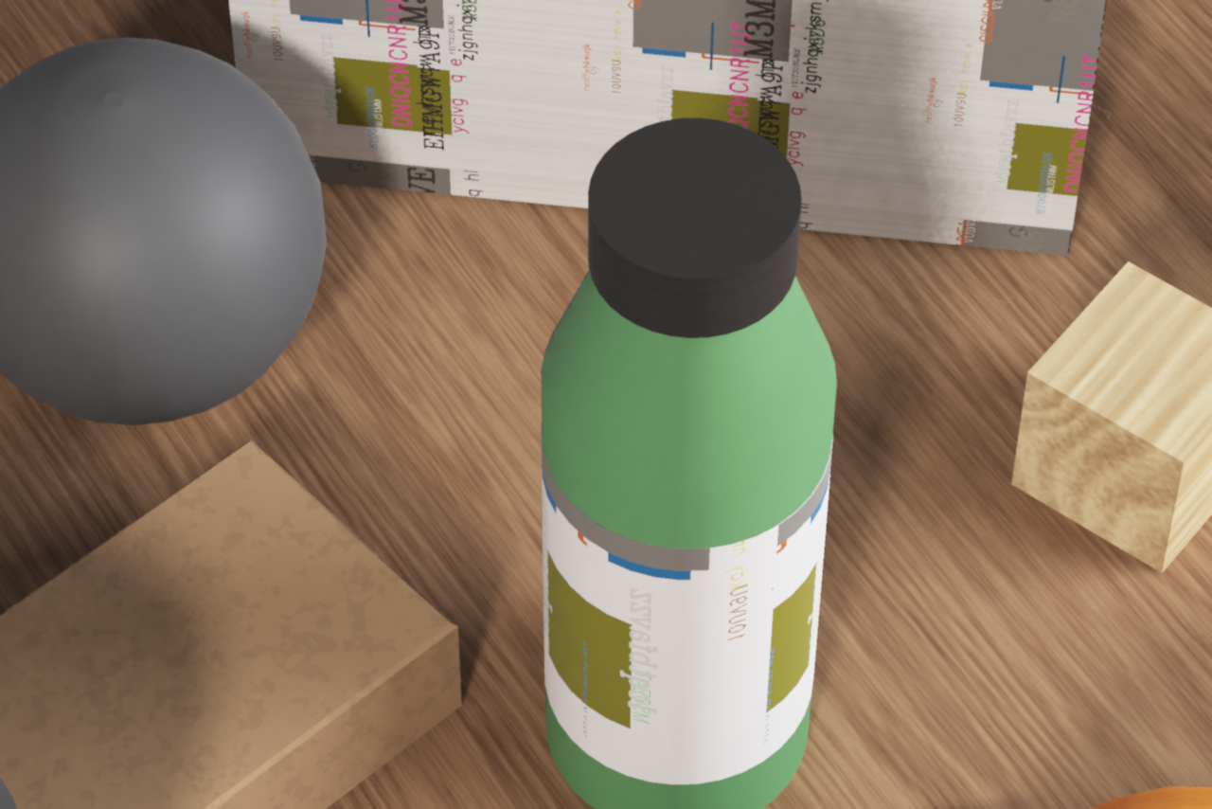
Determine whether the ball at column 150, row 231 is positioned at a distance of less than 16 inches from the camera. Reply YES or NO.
NO
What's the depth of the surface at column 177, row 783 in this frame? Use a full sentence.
The estimated depth of the surface at column 177, row 783 from the camera is 24.0 inches.
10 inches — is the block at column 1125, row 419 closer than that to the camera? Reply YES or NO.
NO
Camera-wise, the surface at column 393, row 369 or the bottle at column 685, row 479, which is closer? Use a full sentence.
Between the surface at column 393, row 369 and the bottle at column 685, row 479, the one that comes first in depth is the bottle at column 685, row 479.
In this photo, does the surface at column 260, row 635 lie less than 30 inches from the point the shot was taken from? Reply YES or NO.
YES
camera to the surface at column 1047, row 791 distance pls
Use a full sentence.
From the lens, the surface at column 1047, row 791 is about 25.1 inches away.
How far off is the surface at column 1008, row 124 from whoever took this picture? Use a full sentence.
The distance between the camera and the surface at column 1008, row 124 comes out to 26.9 inches.
